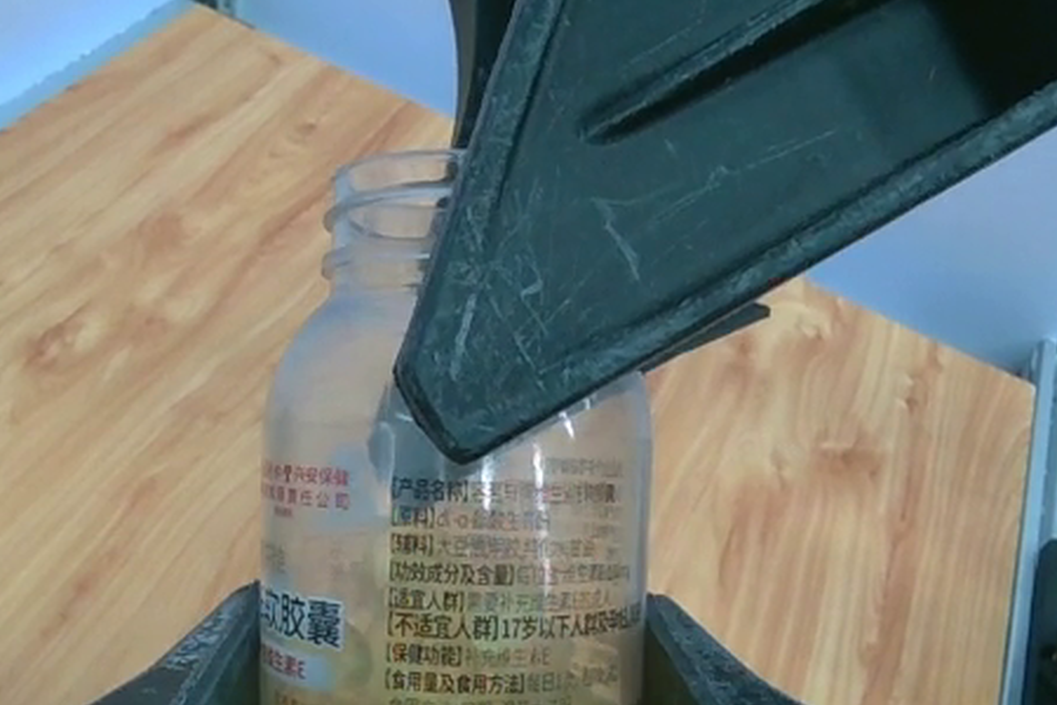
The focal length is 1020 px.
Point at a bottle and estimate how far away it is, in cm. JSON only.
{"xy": [452, 572], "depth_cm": 11.2}
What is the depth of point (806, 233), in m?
0.106
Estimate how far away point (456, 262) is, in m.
0.101
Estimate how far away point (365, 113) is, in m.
0.763
